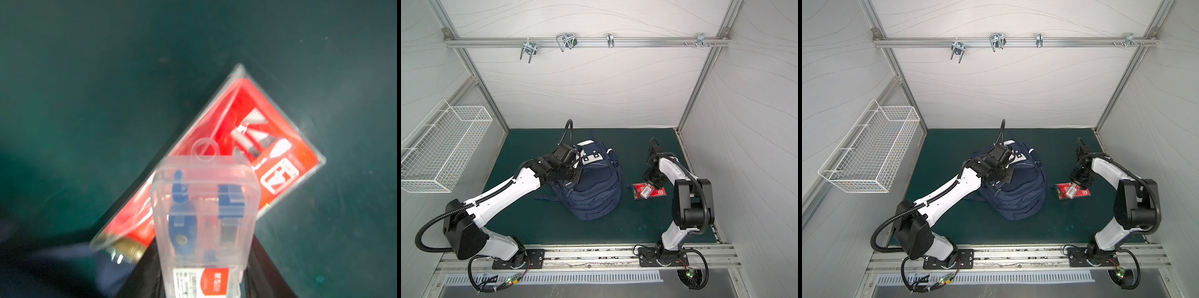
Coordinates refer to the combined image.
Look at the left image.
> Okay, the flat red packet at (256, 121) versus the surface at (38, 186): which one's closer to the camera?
The flat red packet at (256, 121).
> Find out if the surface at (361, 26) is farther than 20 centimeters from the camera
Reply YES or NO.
NO.
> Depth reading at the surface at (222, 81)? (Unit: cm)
Approx. 10.8 centimeters.
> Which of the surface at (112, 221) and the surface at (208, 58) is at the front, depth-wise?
The surface at (208, 58).
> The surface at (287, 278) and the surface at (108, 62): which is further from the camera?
The surface at (287, 278).
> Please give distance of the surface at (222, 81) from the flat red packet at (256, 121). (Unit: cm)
Approx. 3.3 centimeters.
